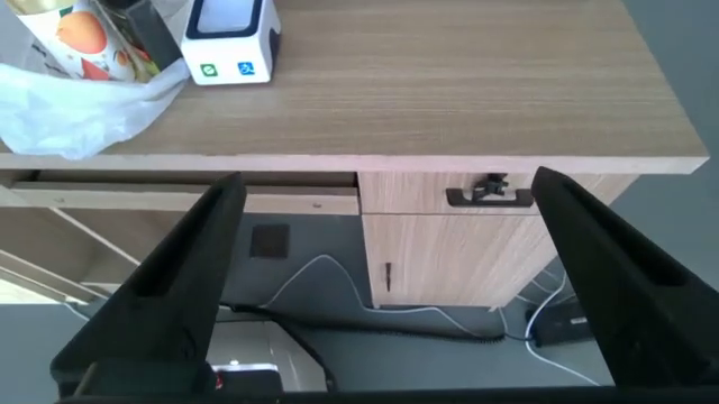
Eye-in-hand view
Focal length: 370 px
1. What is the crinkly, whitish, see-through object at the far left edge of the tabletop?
A plastic bag
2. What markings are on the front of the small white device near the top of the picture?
It has a green square icon and a blue square icon side by side.
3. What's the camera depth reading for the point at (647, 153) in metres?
0.367
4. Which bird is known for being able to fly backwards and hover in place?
The hummingbird
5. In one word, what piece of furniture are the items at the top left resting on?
Desk
